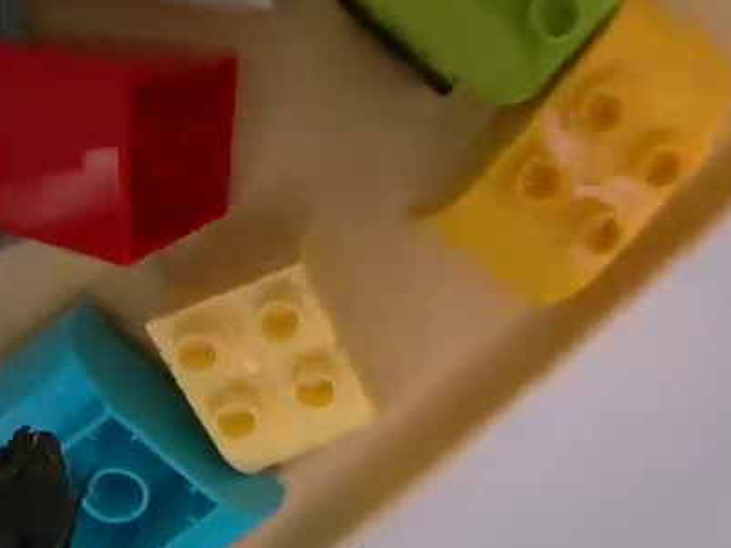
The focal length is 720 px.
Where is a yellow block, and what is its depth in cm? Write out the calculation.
Pixel: (636, 114)
Opposite edges: (491, 271), (704, 37)
Size in the image = √((704 − 491)² + (271 − 37)²) = 316 px
Actual size ≈ 6.1 cm
Depth = focal length × actual size / size in the image = 720 × 6.1 / 316 = 13.9 cm
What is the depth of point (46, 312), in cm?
15.4
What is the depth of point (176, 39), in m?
0.140
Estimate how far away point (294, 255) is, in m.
0.151
